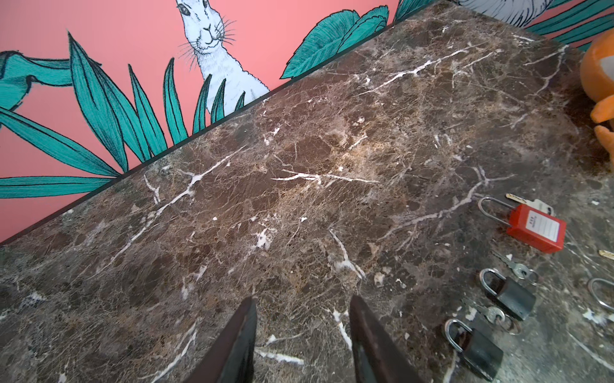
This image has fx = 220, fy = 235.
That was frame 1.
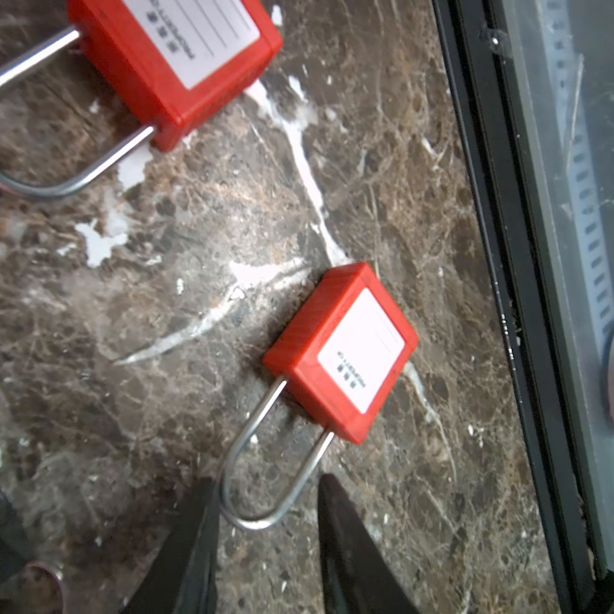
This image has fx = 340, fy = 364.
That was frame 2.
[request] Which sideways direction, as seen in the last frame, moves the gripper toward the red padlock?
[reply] left
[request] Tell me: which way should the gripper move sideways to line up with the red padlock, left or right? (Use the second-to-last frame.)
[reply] right
